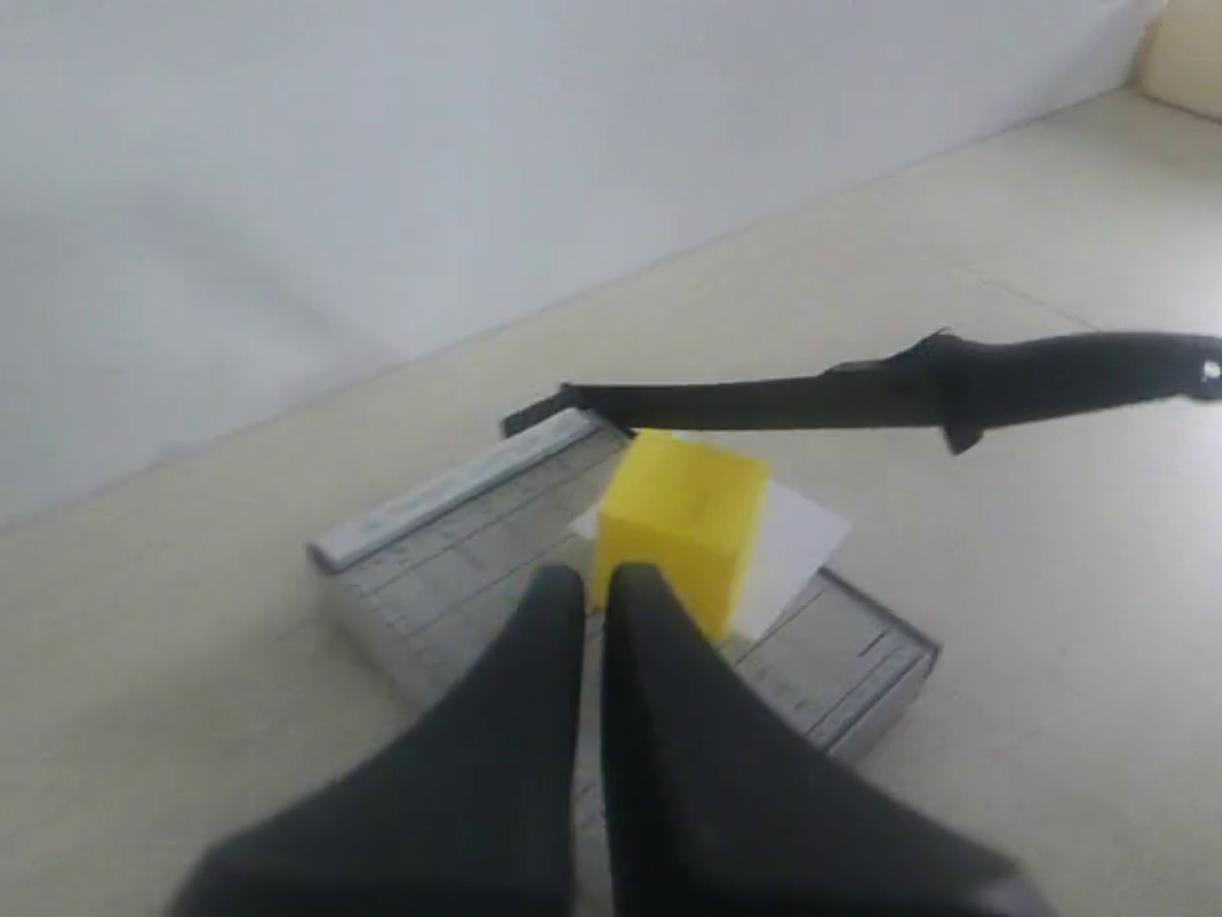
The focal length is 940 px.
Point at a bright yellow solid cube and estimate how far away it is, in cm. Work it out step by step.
Pixel: (680, 507)
Opposite edges: (598, 510), (751, 552)
Span in the image = √((751 − 598)² + (552 − 510)²) = 159 px
Real span ≈ 6.4 cm
Distance = focal length × real span ÷ span in the image = 940 × 6.4 ÷ 159 = 37.8 cm
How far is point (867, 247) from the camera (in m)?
0.773
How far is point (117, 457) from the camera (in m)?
0.515
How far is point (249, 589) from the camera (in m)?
0.472
